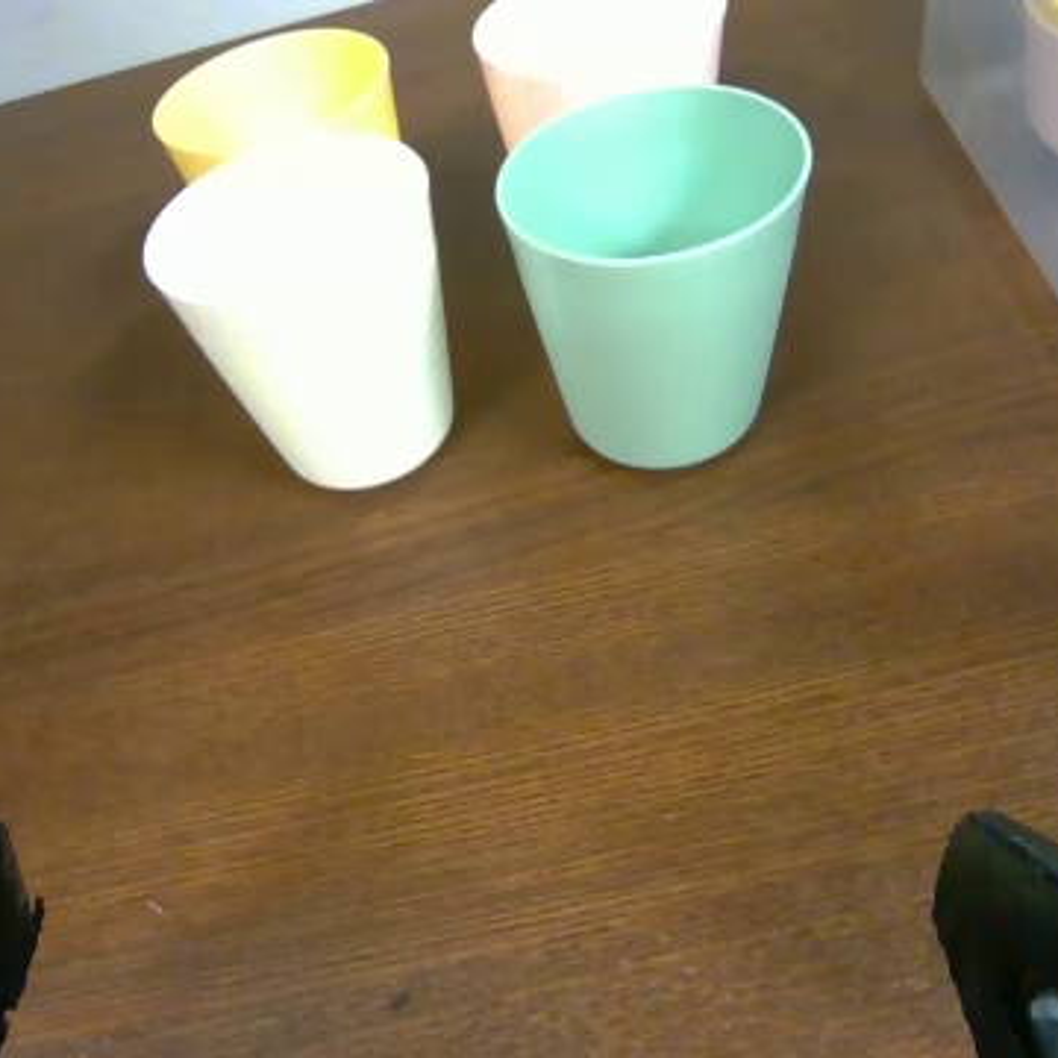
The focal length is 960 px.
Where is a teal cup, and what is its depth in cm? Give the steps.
Location: (650, 189)
Endpoints: (629, 96), (738, 440)
Span in pixels = sqrt((738 - 629)**2 + (440 - 96)**2) = 361 px
Physical span ~ 9.9 cm
Distance from the camera = focal length * physical span / span in pixels = 960 * 9.9 / 361 = 26.3 cm
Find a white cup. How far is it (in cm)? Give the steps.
Location: (292, 251)
Endpoints: (278, 146), (316, 482)
Span in pixels = sqrt((316 - 278)**2 + (482 - 146)**2) = 338 px
Physical span ~ 9.7 cm
Distance from the camera = focal length * physical span / span in pixels = 960 * 9.7 / 338 = 27.6 cm
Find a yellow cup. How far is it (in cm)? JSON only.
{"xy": [304, 77], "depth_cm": 32.7}
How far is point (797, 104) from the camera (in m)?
0.39
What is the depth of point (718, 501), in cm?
27.3
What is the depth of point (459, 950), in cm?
20.8
